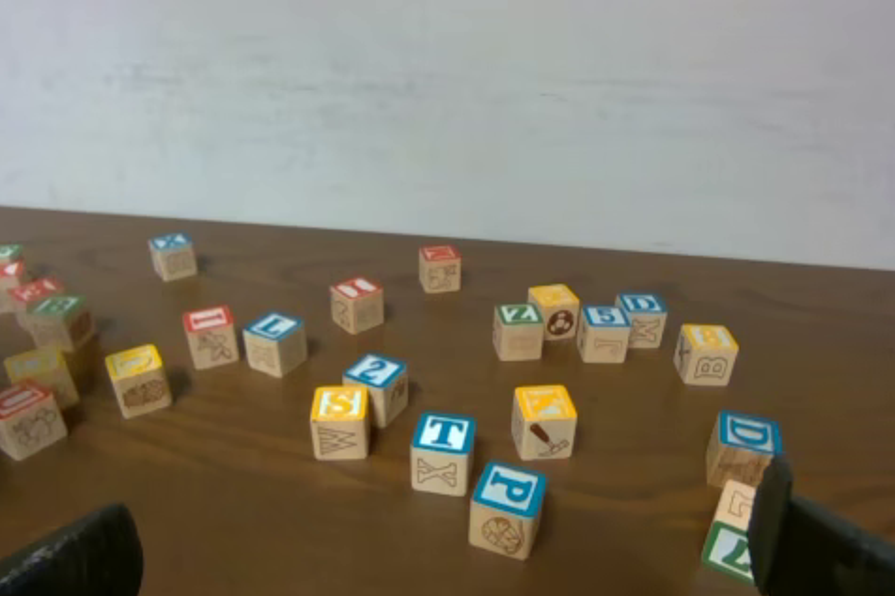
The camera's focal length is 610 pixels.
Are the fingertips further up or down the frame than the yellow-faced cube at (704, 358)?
In the frame, the fingertips appear further down.
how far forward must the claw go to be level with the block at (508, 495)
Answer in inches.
Around 6.1in forward.
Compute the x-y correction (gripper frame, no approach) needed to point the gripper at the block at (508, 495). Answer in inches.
Shift 1.2in right and 4.4in down.
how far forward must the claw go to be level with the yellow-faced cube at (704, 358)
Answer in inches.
Around 11.4in forward.
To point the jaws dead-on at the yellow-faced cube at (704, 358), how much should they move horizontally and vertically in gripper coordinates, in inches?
Go 6.8in right and 4.3in down.
